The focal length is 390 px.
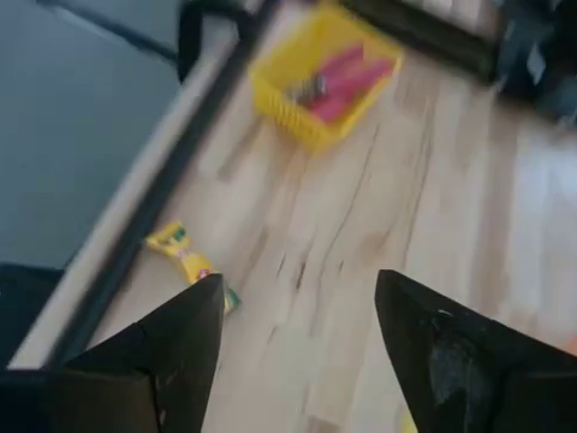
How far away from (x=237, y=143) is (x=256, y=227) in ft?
0.320

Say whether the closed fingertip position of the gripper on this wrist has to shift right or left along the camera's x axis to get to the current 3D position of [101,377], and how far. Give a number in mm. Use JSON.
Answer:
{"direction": "left", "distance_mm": 25}

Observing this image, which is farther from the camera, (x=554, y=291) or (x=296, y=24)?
(x=296, y=24)

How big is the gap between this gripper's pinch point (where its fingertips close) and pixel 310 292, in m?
0.270

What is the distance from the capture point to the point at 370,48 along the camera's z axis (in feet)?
1.448

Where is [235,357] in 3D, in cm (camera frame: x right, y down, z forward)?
(-4.7, 12.3, 33.5)

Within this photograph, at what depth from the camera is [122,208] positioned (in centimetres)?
35.2

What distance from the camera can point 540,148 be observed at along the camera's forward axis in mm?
522

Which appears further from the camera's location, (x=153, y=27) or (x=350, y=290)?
(x=153, y=27)

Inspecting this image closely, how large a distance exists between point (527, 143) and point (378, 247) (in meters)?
0.275

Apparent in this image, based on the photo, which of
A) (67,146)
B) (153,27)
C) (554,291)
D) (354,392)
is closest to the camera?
(354,392)

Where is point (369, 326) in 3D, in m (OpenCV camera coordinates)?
(0.077, 0.105, 0.375)

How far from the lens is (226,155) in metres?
0.409

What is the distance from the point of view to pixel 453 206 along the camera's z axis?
17.84 inches

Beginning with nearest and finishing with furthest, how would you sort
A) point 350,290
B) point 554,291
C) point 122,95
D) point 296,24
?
point 350,290 < point 554,291 < point 296,24 < point 122,95

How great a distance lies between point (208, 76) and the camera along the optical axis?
428 mm

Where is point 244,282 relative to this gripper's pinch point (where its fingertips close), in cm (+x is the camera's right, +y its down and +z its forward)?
(-4.6, 4.1, 25.3)

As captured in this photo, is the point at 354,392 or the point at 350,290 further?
the point at 350,290

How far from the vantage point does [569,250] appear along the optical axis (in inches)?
18.41

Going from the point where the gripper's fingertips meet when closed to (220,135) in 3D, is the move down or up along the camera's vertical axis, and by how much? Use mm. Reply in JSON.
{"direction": "up", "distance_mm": 107}

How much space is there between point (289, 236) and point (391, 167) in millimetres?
153

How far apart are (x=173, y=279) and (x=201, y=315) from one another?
285 mm

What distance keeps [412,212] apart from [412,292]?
362 millimetres

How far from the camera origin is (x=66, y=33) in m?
1.462

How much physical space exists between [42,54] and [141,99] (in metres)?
0.403

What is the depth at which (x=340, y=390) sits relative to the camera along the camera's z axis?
0.346 m

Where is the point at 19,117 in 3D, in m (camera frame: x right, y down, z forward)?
(-0.918, -0.339, 1.278)
